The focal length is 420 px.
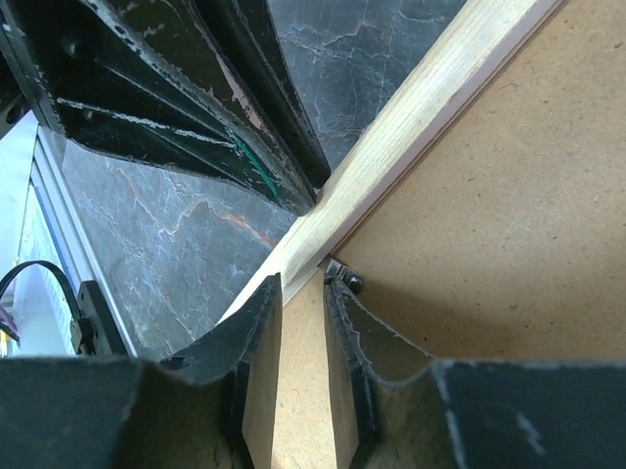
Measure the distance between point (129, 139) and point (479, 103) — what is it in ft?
0.347

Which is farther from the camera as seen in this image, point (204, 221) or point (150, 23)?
point (204, 221)

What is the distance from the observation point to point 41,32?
90 mm

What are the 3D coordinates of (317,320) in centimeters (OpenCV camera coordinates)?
(0.2, 3.3, 16.2)

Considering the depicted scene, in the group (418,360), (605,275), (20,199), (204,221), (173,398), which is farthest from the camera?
(20,199)

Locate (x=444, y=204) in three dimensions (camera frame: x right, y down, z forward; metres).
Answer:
(0.038, -0.009, 0.123)

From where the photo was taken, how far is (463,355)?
0.121 metres

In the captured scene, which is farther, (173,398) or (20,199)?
(20,199)

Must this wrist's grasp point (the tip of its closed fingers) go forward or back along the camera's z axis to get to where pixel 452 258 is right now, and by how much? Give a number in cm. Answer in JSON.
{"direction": "back", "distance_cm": 2.7}

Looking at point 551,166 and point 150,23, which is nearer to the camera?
point 150,23

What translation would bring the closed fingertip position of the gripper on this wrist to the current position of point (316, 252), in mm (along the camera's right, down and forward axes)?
(5, -11, 0)

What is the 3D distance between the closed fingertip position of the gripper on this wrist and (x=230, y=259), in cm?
7.8

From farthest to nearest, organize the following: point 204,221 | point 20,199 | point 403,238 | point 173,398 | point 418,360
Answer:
point 20,199
point 204,221
point 403,238
point 418,360
point 173,398

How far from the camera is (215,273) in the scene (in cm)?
22.7

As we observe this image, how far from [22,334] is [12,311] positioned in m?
0.058

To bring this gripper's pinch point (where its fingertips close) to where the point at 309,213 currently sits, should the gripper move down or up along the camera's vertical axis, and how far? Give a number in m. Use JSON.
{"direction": "up", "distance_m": 0.025}

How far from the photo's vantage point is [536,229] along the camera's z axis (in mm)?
106

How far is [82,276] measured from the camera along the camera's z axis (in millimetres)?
379

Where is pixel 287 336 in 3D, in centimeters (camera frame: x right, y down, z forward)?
(-1.1, 4.2, 17.4)

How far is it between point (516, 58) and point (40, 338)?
0.554m

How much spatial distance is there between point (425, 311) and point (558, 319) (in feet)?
0.119

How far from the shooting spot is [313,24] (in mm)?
168

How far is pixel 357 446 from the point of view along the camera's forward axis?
0.200 feet

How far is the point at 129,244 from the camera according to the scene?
304 mm

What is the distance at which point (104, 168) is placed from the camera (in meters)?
0.332

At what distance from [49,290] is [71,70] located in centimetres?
41.7

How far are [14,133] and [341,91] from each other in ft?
1.467
